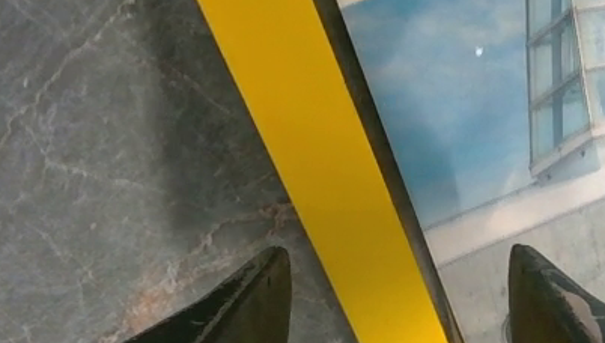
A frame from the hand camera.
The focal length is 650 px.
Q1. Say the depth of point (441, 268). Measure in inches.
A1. The depth is 6.8 in.

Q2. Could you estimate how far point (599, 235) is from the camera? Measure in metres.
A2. Maybe 0.171 m.

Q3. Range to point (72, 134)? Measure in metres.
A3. About 0.161 m from the camera.

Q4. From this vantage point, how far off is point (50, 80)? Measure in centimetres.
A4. The depth is 15.7 cm.

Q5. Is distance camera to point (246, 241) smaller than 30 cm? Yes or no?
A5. Yes

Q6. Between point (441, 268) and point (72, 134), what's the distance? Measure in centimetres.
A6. About 9.7 cm, straight-line.

